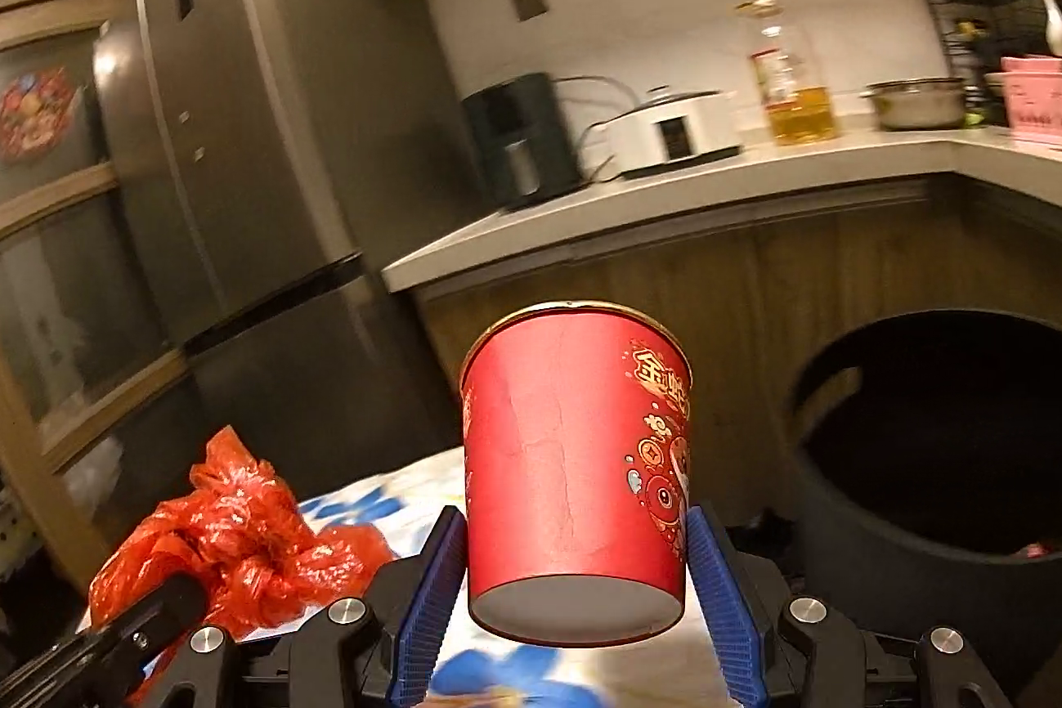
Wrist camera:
Find the depth of the dark trash bin.
Answer:
~277 millimeters
Does the red paper cup stretch wider than 30 millimeters?
Answer:
Yes
